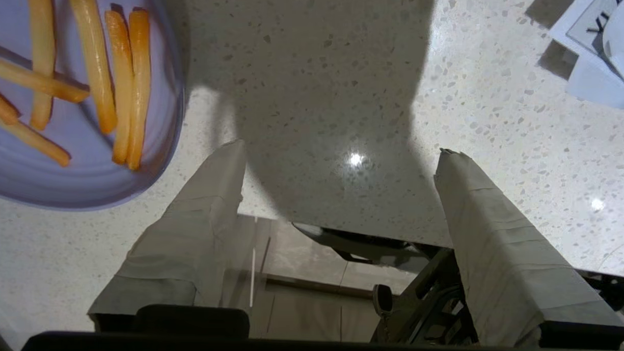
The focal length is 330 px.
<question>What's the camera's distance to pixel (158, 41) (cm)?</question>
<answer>16.5 centimeters, roughly.</answer>
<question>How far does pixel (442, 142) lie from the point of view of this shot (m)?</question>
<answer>0.193 meters from the camera.</answer>
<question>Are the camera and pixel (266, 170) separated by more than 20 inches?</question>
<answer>No</answer>
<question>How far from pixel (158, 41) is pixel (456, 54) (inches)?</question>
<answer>Roughly 5.9 inches.</answer>
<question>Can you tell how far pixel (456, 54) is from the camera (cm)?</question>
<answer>16.4 centimeters.</answer>
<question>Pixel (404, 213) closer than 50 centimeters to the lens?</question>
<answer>Yes</answer>
